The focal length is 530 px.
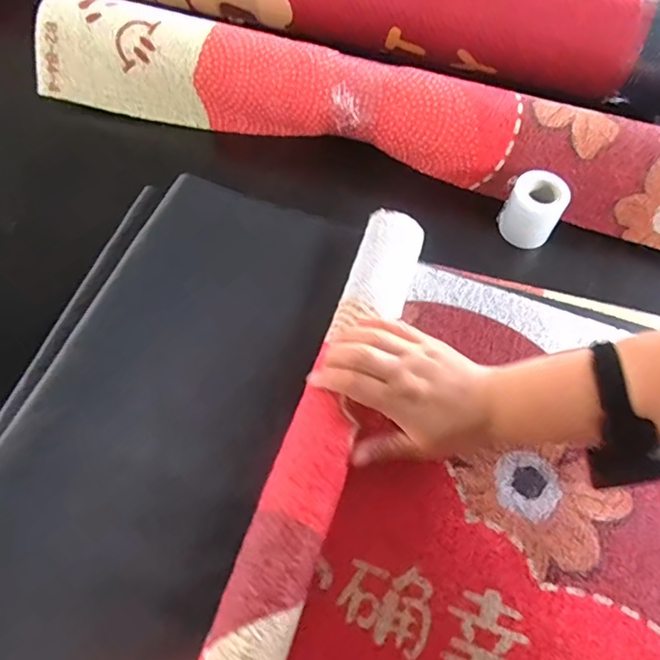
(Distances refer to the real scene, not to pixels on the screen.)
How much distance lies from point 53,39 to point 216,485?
1.795 feet

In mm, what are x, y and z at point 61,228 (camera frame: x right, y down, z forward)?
(-336, -129, 688)

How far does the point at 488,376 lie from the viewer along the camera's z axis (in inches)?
15.91

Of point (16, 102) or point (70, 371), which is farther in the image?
point (16, 102)

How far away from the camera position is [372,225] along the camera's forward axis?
50.8cm

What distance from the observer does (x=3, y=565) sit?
402 millimetres

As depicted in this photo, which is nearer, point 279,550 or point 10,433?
point 279,550

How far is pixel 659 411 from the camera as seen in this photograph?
349 millimetres

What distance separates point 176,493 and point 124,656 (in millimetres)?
108

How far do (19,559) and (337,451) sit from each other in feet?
0.78

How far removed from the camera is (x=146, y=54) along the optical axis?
0.60m

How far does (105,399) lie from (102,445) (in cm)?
3.6

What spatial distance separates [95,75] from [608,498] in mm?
697

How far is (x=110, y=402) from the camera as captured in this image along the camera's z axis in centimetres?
44.6

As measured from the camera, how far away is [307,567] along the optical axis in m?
0.38

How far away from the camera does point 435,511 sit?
43.3 cm

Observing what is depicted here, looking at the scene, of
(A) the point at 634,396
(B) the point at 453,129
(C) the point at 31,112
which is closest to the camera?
(A) the point at 634,396

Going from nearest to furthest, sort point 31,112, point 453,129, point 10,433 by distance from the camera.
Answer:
1. point 10,433
2. point 453,129
3. point 31,112

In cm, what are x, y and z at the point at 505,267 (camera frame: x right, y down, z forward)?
(21.1, -7.5, 61.6)

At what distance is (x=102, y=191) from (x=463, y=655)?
0.65 m

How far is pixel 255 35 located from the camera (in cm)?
58.3

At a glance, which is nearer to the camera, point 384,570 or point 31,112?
point 384,570

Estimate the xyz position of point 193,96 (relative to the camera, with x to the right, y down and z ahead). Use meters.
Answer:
(-0.157, -0.271, 0.612)
